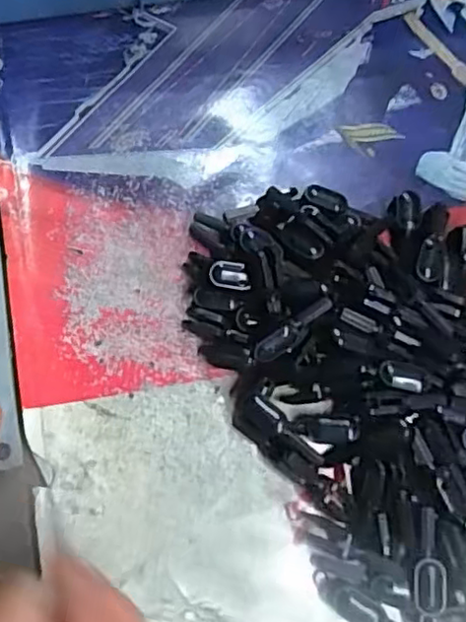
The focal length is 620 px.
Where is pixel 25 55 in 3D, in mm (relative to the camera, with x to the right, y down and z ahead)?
(-128, -159, 345)

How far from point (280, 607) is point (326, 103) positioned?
0.866ft

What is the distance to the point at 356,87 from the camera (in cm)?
37.8

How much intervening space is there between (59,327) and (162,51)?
0.182m

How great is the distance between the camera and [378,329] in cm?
32.1

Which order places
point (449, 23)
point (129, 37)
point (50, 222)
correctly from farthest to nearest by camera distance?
point (449, 23) → point (129, 37) → point (50, 222)

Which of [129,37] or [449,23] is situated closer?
[129,37]

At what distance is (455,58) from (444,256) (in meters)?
0.134

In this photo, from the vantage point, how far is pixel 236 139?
1.165 feet

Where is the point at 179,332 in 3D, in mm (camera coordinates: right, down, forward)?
(-30, 8, 325)

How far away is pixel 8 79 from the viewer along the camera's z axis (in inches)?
13.21

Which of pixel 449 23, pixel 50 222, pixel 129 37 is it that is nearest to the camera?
pixel 50 222

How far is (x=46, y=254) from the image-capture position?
320mm

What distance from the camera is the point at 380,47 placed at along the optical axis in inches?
15.30

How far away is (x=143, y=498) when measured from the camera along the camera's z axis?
30.6 cm

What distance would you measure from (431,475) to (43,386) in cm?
18.4

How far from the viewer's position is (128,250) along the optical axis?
0.329m

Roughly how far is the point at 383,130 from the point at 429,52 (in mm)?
63

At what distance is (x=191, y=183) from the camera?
0.345 metres

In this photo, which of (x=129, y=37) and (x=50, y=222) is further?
(x=129, y=37)

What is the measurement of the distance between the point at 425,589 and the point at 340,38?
295 millimetres

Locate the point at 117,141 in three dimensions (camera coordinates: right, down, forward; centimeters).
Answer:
(-6.8, -10.0, 34.3)

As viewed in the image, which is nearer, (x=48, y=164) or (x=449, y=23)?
(x=48, y=164)
